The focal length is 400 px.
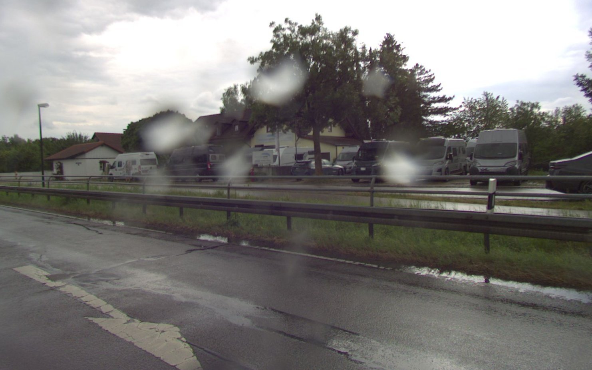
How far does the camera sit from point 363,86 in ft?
77.1

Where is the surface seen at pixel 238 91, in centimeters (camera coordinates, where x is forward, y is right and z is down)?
(7469, -1105, -1727)

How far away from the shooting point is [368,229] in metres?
8.82

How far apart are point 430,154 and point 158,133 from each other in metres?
26.1

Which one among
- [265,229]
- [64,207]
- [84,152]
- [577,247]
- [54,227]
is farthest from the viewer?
[84,152]

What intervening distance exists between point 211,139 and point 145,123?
1019 cm

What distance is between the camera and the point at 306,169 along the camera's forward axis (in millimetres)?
27952

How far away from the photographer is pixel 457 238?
7909 millimetres

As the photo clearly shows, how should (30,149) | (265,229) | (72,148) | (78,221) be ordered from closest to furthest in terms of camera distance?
(265,229), (78,221), (72,148), (30,149)

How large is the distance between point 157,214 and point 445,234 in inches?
314

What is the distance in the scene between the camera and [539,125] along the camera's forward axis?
31.6 meters

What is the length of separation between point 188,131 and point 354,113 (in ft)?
68.6

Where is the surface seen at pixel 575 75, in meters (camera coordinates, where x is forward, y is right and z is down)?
(27.85, 18.44, -7.13)

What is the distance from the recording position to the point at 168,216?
1137 centimetres

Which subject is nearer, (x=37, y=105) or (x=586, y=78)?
(x=37, y=105)

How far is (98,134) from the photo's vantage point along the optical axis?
63.2 m

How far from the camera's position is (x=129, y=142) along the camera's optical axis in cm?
3977

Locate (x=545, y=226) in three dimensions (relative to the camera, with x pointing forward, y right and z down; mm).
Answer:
(5913, 3465, 554)

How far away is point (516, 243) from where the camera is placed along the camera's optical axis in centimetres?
749

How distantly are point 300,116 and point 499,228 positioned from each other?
20458mm

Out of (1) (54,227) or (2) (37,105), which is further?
(2) (37,105)

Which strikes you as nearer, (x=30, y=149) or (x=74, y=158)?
(x=74, y=158)

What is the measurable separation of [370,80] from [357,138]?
25613 millimetres
